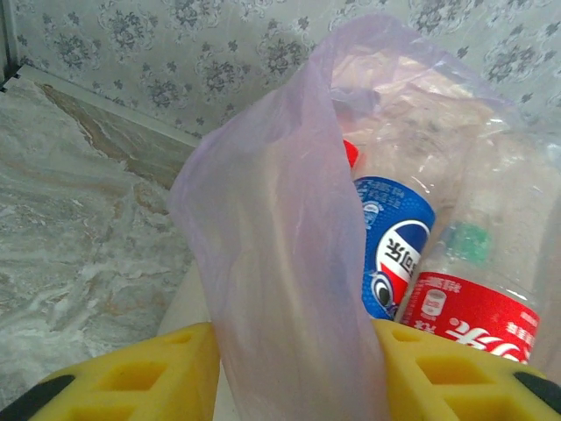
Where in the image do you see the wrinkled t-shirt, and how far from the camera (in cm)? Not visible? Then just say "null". null
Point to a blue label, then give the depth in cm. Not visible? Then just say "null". (399, 254), 19.0 cm
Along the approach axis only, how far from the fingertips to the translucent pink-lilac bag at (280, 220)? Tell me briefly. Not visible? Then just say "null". 1.1 cm along the approach axis.
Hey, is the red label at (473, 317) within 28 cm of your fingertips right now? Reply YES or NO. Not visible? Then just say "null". YES
